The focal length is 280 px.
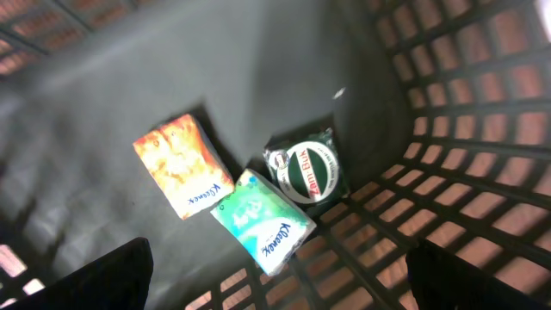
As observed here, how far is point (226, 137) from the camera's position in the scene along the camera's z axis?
0.255m

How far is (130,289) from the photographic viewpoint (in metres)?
0.086

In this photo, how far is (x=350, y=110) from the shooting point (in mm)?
276

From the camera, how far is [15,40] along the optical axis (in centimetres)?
17.8

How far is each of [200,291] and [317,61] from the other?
24.0cm

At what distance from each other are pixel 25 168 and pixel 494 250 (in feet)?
1.102

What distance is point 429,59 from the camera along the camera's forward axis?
230mm

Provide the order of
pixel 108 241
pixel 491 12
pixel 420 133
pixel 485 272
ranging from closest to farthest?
pixel 485 272 → pixel 491 12 → pixel 108 241 → pixel 420 133

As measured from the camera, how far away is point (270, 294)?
8.32 inches

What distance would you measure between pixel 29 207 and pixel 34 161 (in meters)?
0.039

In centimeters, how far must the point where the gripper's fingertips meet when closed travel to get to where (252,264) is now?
17.0

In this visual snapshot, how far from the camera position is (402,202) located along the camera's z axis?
0.226 metres

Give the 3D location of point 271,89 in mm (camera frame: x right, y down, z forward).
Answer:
(-5, -61, 258)

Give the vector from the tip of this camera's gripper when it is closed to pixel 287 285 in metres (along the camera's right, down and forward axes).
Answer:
(0.008, 0.065, 0.116)

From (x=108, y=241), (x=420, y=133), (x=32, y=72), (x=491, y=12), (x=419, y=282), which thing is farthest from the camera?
(x=420, y=133)

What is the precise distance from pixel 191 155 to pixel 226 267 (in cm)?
11.4

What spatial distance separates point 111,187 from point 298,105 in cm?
18.2

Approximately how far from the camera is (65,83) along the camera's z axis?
0.223 meters

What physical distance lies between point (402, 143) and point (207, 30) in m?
0.214

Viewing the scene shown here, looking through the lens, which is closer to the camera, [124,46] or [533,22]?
[533,22]

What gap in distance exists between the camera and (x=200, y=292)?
0.835ft

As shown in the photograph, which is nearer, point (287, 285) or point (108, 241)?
point (287, 285)

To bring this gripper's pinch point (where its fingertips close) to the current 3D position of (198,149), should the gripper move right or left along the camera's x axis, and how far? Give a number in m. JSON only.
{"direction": "left", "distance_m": 0.062}

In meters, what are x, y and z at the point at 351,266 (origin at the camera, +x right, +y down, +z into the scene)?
(0.052, 0.078, 0.197)

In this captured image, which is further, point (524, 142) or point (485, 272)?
point (524, 142)

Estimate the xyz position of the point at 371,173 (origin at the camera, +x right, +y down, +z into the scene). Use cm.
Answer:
(9.4, 1.8, 28.0)

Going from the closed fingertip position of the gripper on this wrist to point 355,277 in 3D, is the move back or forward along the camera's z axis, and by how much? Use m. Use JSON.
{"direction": "forward", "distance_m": 0.091}
